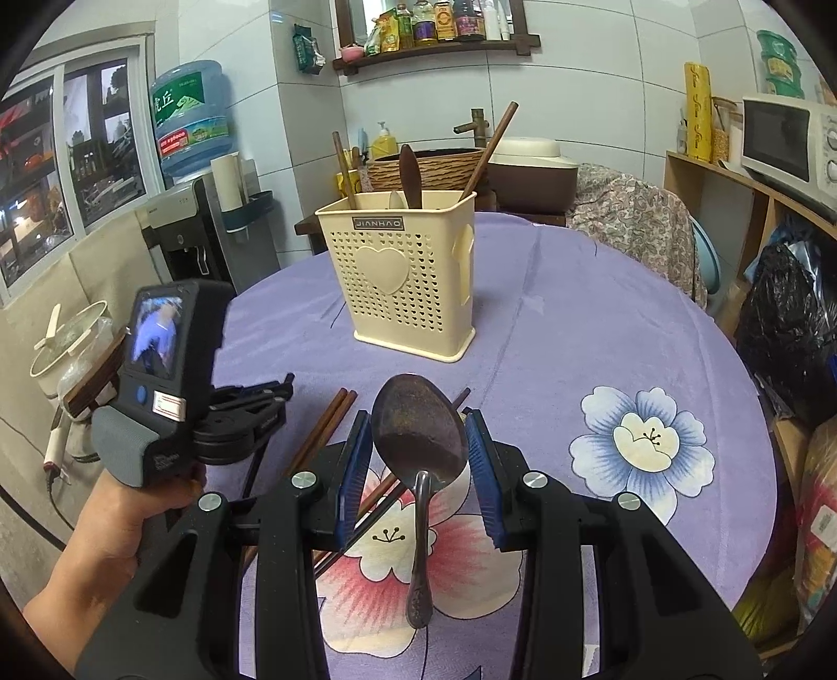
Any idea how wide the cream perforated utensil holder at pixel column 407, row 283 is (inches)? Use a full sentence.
The true width of the cream perforated utensil holder at pixel column 407, row 283 is 5.4 inches.
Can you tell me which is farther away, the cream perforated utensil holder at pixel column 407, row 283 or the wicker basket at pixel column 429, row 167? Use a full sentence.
Comparing the cream perforated utensil holder at pixel column 407, row 283 with the wicker basket at pixel column 429, row 167, the object at greater depth is the wicker basket.
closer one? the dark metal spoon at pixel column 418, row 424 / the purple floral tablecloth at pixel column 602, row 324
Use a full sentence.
When the dark metal spoon at pixel column 418, row 424 and the purple floral tablecloth at pixel column 602, row 324 are compared by distance to the camera, the closer is the dark metal spoon.
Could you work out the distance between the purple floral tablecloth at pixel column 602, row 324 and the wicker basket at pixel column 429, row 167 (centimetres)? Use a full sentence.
The 3D distance between the purple floral tablecloth at pixel column 602, row 324 and the wicker basket at pixel column 429, row 167 comes to 62.1 centimetres.
